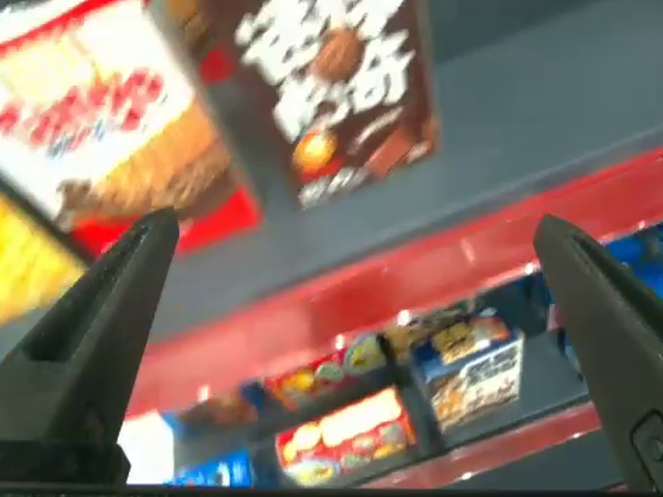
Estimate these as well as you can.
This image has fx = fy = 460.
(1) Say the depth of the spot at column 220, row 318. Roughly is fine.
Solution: 0.25 m.
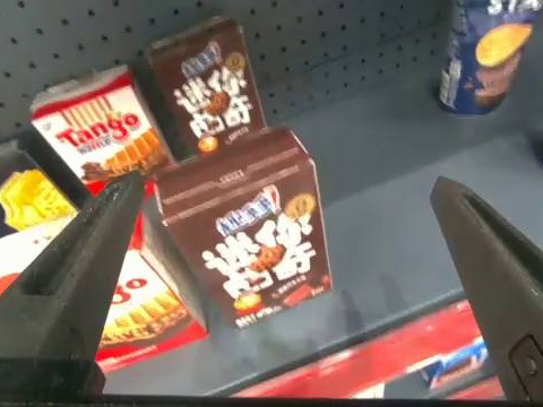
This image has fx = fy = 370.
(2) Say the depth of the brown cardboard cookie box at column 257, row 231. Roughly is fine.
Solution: 0.23 m.
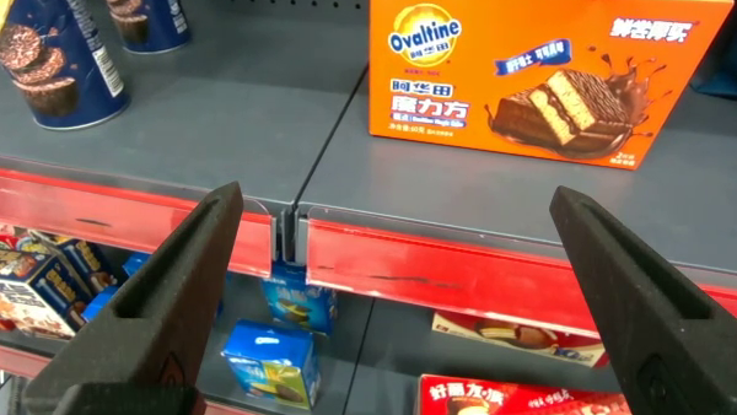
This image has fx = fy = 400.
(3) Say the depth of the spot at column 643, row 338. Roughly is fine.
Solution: 0.08 m.
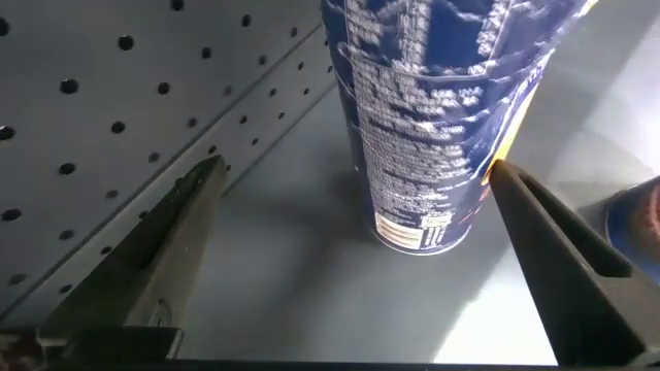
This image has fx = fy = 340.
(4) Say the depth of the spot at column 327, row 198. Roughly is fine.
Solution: 0.23 m.
